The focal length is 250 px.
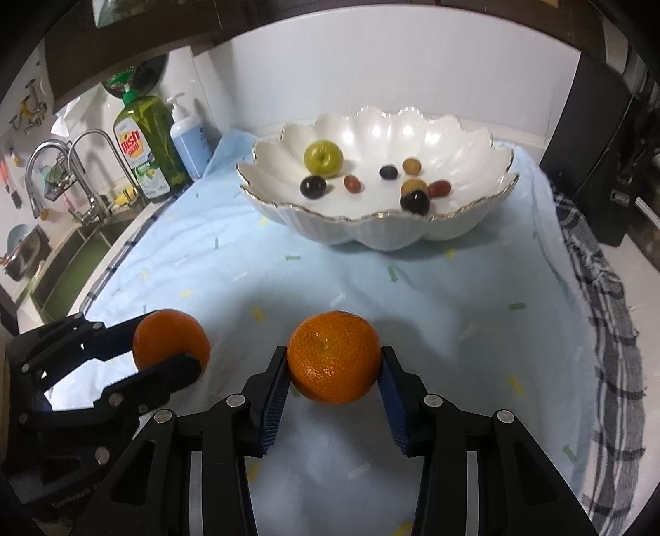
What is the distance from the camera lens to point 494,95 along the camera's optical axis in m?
0.240

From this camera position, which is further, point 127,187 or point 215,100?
point 127,187

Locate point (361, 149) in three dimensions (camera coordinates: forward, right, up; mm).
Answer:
(321, 39, 189)

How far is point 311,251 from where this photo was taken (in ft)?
0.741

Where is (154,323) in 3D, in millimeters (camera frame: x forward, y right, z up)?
(105, -91, -20)

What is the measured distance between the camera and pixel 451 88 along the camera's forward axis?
259mm

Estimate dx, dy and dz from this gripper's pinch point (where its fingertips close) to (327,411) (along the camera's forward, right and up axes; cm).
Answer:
(0.8, -0.5, -3.9)

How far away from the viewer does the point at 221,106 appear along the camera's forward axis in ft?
1.138

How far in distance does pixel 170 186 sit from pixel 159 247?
0.188 m

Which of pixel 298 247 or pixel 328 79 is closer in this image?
pixel 298 247

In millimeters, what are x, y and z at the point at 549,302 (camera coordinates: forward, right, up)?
(144, 168, -15)

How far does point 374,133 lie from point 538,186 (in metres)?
0.235

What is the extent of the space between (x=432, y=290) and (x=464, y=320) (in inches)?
1.33

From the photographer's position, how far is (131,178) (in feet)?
1.313

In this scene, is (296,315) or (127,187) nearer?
(296,315)

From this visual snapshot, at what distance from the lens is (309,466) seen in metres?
0.117

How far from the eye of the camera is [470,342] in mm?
146

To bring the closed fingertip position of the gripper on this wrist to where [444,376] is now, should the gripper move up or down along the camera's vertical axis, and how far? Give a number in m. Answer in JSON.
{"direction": "down", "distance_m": 0.020}

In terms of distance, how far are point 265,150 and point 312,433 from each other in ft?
0.968

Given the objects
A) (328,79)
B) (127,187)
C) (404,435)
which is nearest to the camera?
(404,435)

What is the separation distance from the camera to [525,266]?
173 millimetres

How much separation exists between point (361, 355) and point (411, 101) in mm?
374

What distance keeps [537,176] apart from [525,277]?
7.03 inches

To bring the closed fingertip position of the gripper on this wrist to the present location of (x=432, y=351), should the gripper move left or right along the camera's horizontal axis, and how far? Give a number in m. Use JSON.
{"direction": "right", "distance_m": 0.061}

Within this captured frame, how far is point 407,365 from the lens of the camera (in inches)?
5.77

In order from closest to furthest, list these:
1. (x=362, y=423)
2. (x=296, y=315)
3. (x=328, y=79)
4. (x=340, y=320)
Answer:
(x=340, y=320) → (x=362, y=423) → (x=296, y=315) → (x=328, y=79)

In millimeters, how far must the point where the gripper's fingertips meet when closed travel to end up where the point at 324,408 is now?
40
